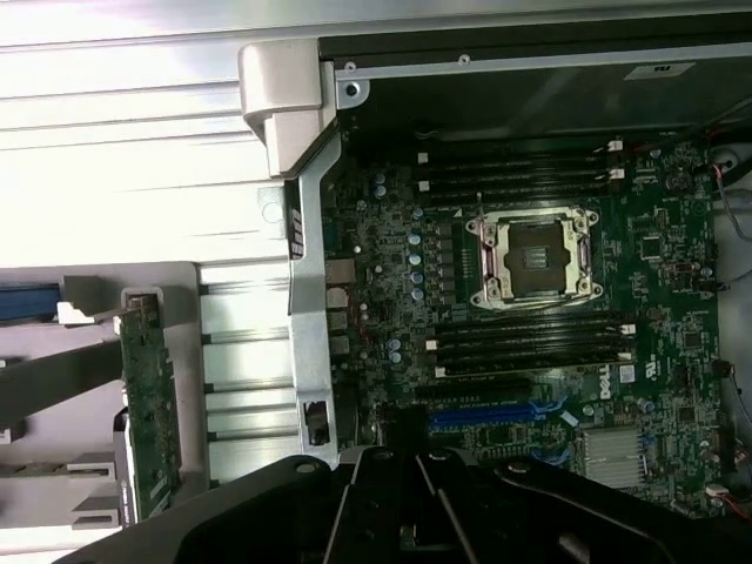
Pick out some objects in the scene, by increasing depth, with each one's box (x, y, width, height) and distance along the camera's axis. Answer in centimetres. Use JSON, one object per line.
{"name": "green circuit board", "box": [120, 295, 61, 226], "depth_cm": 31.0}
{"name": "black RAM slot", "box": [419, 140, 204, 26], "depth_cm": 34.2}
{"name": "blue plastic part", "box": [323, 223, 15, 28], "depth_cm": 34.3}
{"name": "black RAM slot", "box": [436, 342, 195, 25], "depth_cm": 34.7}
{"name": "black RAM slot", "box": [417, 154, 196, 23], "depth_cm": 34.7}
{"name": "black RAM slot", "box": [423, 168, 186, 21], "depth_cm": 34.8}
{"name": "black RAM slot", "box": [429, 172, 181, 24], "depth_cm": 34.8}
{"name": "black RAM slot", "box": [421, 183, 189, 24], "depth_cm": 34.8}
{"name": "open metal computer case", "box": [240, 13, 512, 499], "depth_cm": 34.9}
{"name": "silver CPU socket", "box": [465, 207, 138, 103], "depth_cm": 35.0}
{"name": "green circuit board", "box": [322, 143, 401, 373], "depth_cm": 35.1}
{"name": "black RAM slot", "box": [437, 328, 183, 20], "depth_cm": 35.1}
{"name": "black RAM slot", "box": [435, 311, 198, 25], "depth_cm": 35.2}
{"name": "blue PCIe slot", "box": [430, 397, 136, 33], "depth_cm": 35.2}
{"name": "black RAM slot", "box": [442, 351, 182, 26], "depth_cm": 35.2}
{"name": "black RAM slot", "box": [438, 334, 193, 24], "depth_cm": 35.2}

